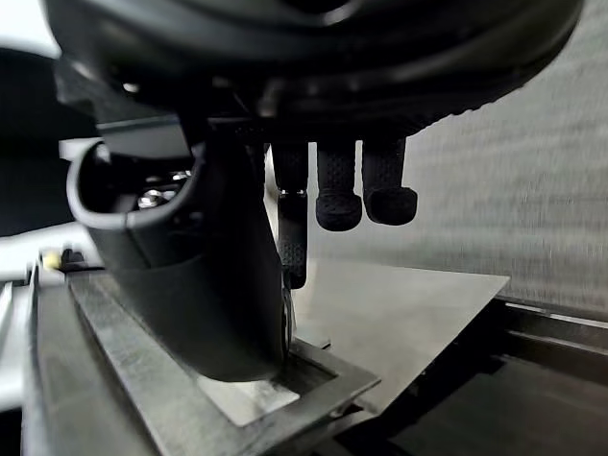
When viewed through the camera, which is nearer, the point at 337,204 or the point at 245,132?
the point at 245,132

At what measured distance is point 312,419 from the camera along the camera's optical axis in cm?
9.8

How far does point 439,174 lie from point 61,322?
2.269 feet

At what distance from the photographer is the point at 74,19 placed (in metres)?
0.04

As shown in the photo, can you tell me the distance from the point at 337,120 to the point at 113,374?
0.15m

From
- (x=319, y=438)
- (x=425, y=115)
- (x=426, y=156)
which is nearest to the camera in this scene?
(x=425, y=115)

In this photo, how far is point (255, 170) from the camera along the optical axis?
0.08 metres

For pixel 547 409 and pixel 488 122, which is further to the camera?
pixel 488 122

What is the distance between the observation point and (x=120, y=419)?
0.11m

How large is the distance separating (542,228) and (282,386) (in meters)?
0.61

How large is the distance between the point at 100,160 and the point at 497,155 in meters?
0.69

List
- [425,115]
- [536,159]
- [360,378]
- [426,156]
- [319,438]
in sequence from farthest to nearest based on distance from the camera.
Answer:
1. [426,156]
2. [536,159]
3. [360,378]
4. [319,438]
5. [425,115]

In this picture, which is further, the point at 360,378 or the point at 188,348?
the point at 360,378

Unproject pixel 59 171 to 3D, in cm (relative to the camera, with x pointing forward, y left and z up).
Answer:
(14.9, 12.4, 2.9)

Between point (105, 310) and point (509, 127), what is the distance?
694 mm

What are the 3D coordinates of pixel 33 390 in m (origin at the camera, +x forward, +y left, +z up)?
(0.144, 0.136, -0.081)

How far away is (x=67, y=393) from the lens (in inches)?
5.49

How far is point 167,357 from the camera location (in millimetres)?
133

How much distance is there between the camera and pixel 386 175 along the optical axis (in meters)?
0.12

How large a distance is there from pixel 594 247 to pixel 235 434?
0.63 m

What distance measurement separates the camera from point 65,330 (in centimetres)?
19.7

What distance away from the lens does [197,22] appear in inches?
1.63

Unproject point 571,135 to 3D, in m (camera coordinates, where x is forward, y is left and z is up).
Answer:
(0.489, -0.464, 0.160)
